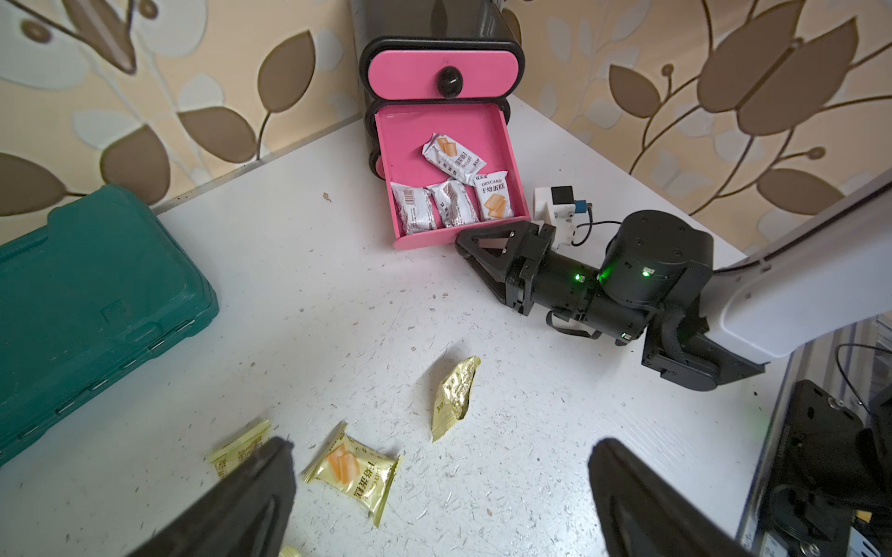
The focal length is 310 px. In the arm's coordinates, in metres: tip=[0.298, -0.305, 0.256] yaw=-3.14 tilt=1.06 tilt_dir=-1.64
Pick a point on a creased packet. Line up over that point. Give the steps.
Creased packet: pixel (351, 467)
Spot straight below the gripper: (413, 482)
Gap right in the picture ≈ -0.057 m
Gap up in the picture ≈ 0.010 m
Picture right, in the arm's axes = (cos(yaw), sin(yaw)) = (cos(-3.14), sin(-3.14)) = (-1.000, -0.002)
Picture up, in the arm's axes = (-sin(yaw), cos(yaw)) = (0.002, -1.000)
Move = gap right * picture right + gap up * picture up = -0.057 * (-1.000, -0.002) + 0.010 * (0.002, -1.000) = (0.057, -0.010) m
Goal = tip + move = (0.298, -0.305) + (0.057, -0.010) = (0.355, -0.315) m
Length of the move = sqrt(0.057^2 + (-0.010)^2) = 0.058 m
Lined up before moving (within 0.02 m)? 0.058 >= 0.02, so no
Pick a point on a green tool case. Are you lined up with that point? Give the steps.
Green tool case: pixel (107, 294)
Spot straight below the gripper: (413, 482)
Gap right in the picture ≈ -0.295 m
Gap up in the picture ≈ 0.137 m
Picture right, in the arm's axes = (cos(yaw), sin(yaw)) = (cos(-3.14), sin(-3.14)) = (-1.000, -0.002)
Picture up, in the arm's axes = (-sin(yaw), cos(yaw)) = (0.002, -1.000)
Move = gap right * picture right + gap up * picture up = -0.295 * (-1.000, -0.002) + 0.137 * (0.002, -1.000) = (0.295, -0.136) m
Goal = tip + move = (0.298, -0.305) + (0.295, -0.136) = (0.593, -0.441) m
Length of the move = sqrt(0.295^2 + (-0.136)^2) = 0.325 m
Lined up (within 0.02 m)? 0.325 >= 0.02, so no
